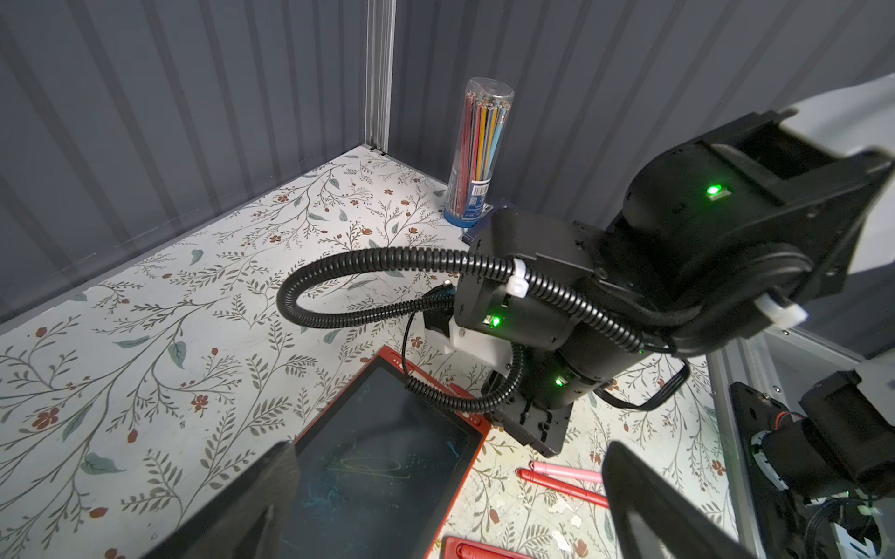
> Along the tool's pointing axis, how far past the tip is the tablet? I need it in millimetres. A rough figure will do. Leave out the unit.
128
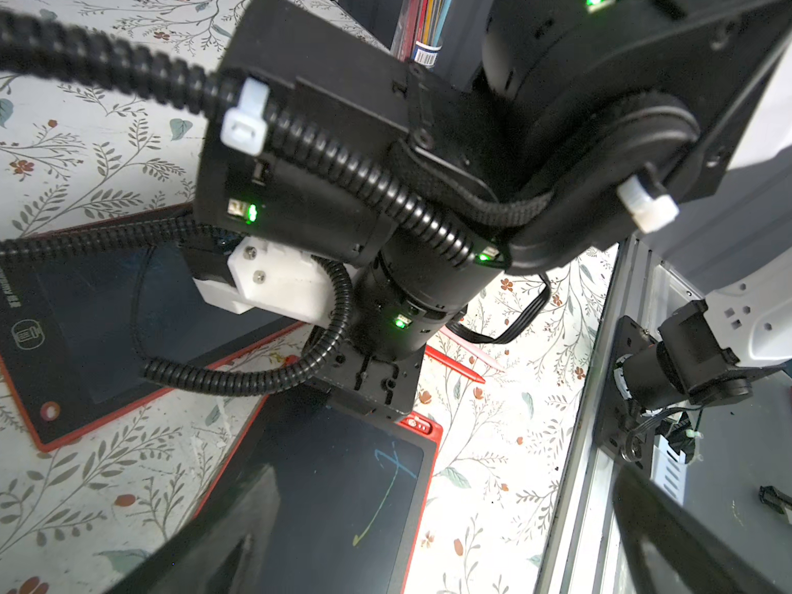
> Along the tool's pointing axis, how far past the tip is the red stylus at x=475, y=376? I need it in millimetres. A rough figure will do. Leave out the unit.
206
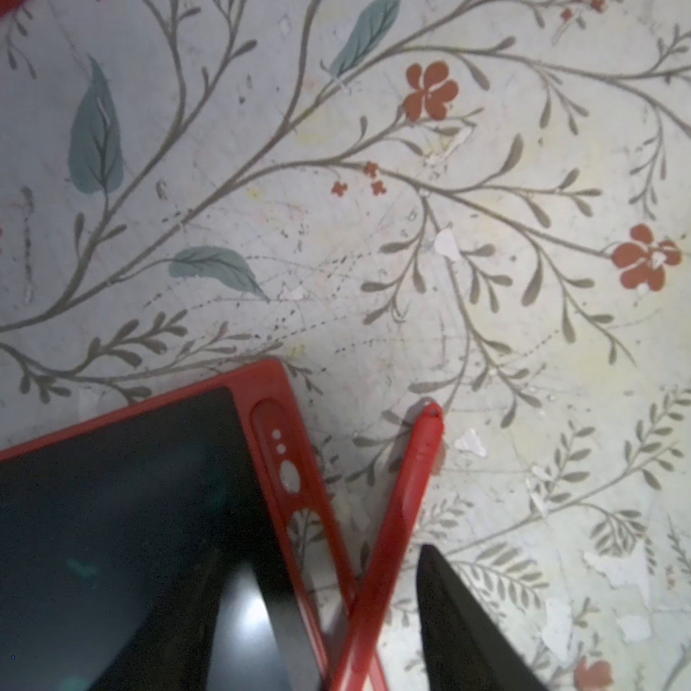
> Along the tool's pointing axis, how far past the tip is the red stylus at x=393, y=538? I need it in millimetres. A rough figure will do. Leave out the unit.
11
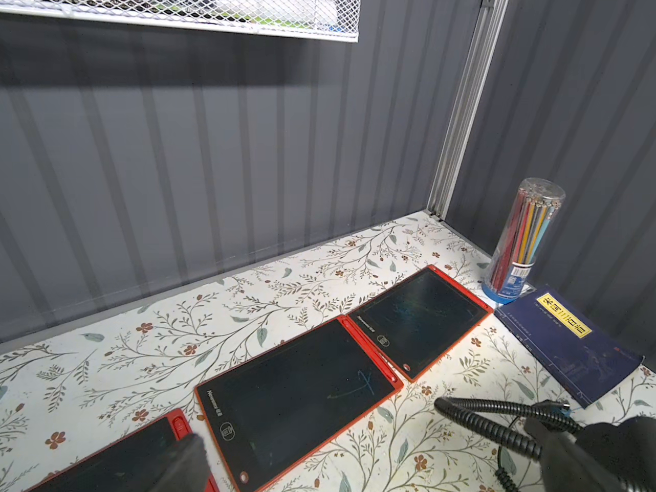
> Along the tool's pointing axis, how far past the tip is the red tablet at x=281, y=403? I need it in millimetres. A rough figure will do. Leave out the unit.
229
